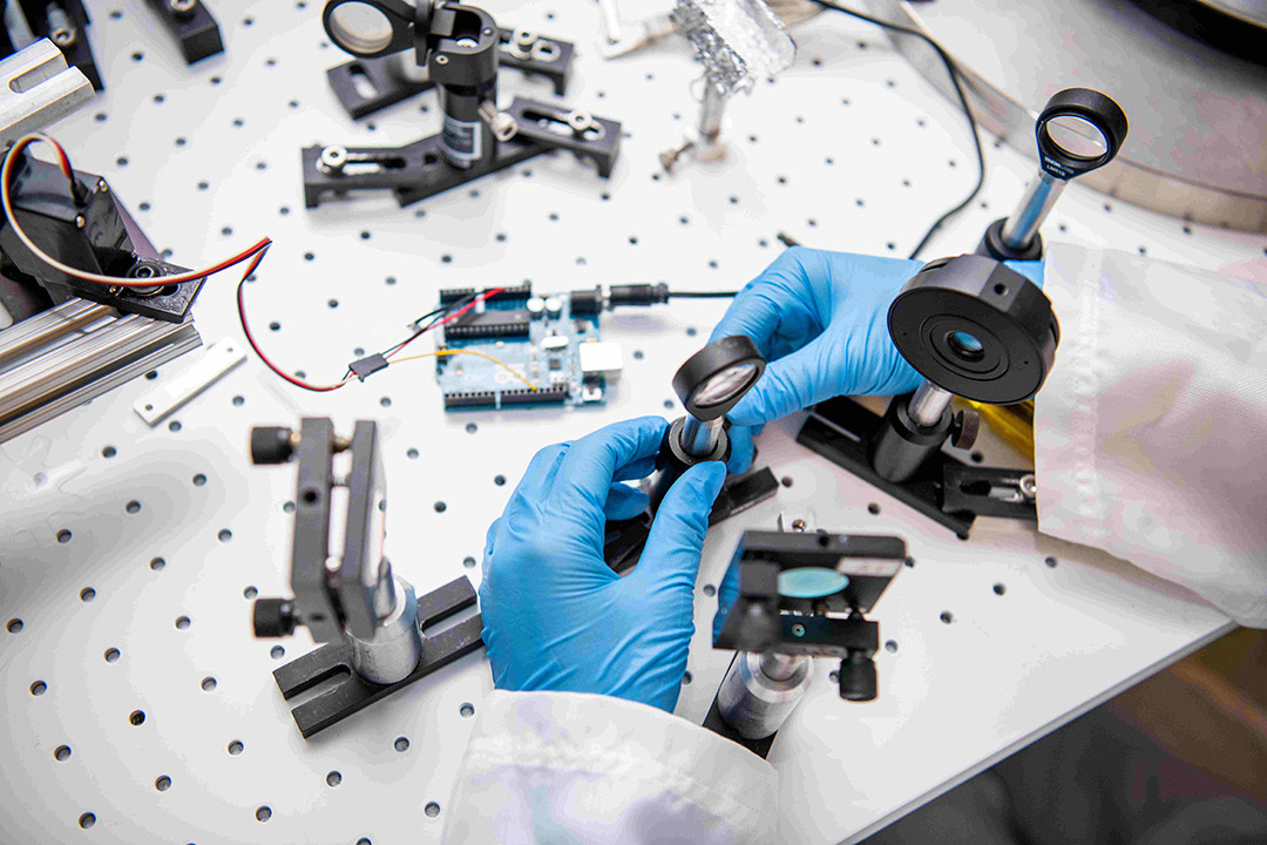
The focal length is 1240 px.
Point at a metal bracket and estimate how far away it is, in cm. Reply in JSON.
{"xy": [442, 176], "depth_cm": 55.4}
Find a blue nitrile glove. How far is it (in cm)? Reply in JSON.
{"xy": [820, 333], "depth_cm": 51.9}
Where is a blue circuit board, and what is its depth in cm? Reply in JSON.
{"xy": [521, 352], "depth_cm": 51.4}
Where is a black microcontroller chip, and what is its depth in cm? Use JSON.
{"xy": [489, 324], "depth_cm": 51.1}
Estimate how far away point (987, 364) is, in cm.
42.3
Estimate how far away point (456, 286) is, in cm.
53.9
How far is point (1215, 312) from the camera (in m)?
0.503
